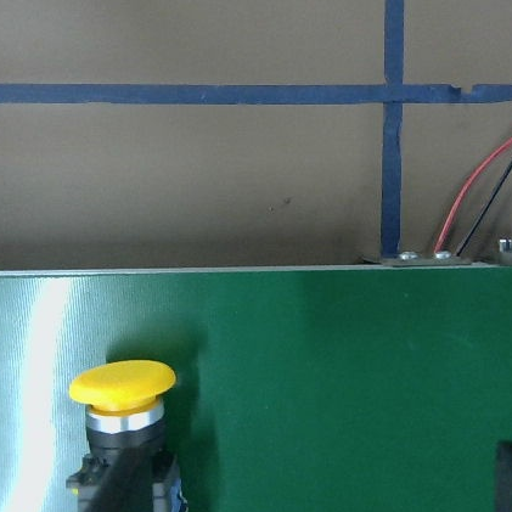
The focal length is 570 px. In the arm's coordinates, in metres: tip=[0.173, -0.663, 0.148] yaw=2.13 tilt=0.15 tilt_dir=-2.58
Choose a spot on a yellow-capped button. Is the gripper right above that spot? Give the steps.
Yellow-capped button: at (128, 386)
Spot straight below the gripper: (308, 399)
Offset right in the image ≈ -0.069 m
Offset up in the image ≈ 0.010 m
Image right, in the arm's axes = (cos(yaw), sin(yaw)) = (cos(2.13), sin(2.13)) = (-0.531, 0.848)
Image up, in the arm's axes = (-sin(yaw), cos(yaw)) = (-0.848, -0.531)
Move = offset right * image right + offset up * image up = -0.069 * (-0.531, 0.848) + 0.010 * (-0.848, -0.531) = (0.028, -0.064) m
Target = tip + move = (0.173, -0.663) + (0.028, -0.064) = (0.201, -0.727) m
Length of the move = sqrt(0.028^2 + (-0.064)^2) = 0.070 m
Lined up (within 0.02 m)? 0.070 >= 0.02, so no
